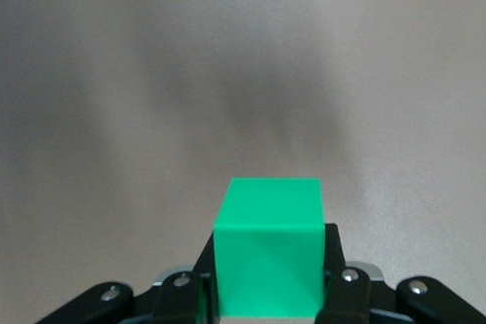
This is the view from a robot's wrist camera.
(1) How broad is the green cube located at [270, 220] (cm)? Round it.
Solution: ~3 cm.
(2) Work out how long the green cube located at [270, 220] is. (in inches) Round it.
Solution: ~2 in.
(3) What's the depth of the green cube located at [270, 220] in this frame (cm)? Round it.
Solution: ~12 cm.
